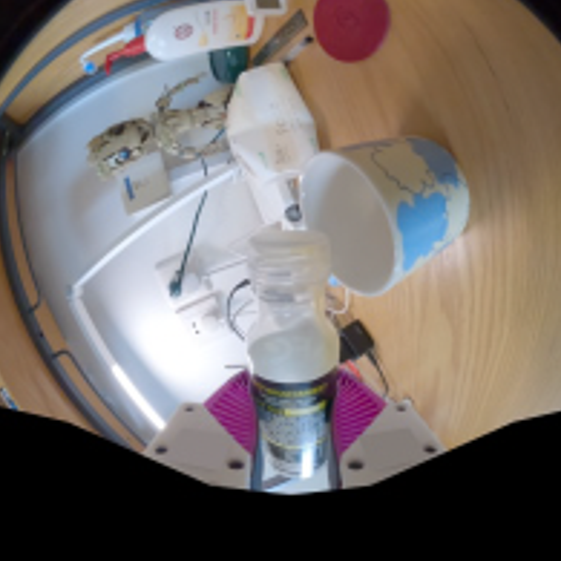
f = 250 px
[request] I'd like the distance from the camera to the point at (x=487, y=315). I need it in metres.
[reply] 0.137 m
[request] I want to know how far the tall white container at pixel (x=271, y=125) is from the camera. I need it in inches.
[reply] 8.8 in
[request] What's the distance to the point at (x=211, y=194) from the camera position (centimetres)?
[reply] 42.2 cm
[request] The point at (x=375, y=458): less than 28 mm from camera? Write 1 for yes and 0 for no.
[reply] 0
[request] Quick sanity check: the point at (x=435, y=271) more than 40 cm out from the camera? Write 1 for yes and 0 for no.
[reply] 0
